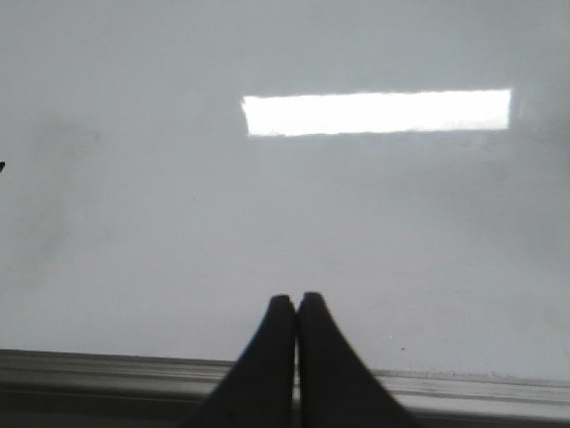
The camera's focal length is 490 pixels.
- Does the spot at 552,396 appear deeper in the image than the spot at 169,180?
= nope
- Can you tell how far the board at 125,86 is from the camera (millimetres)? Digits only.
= 322
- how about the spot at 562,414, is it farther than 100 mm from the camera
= yep
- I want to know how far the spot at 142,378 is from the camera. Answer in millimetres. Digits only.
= 269
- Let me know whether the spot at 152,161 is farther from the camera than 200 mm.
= yep
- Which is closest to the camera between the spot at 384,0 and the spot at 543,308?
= spot at 543,308
